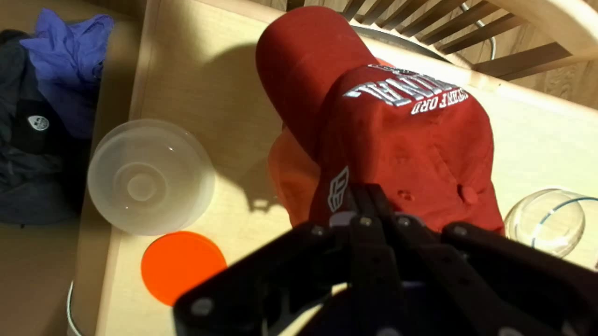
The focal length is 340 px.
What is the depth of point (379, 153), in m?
0.172
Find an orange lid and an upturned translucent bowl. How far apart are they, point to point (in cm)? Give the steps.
Orange lid: pixel (182, 266), depth: about 61.3 cm
Upturned translucent bowl: pixel (151, 177), depth: about 52.4 cm
Difference across the image: about 16.3 cm
Depth difference = 61.3 - 52.4 = 8.9 cm
Total distance = sqrt(difference across the image^2 + depth difference^2) = sqrt(16.3^2 + 8.9^2) = 18.6 cm
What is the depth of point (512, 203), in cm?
63.1
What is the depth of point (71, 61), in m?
0.711
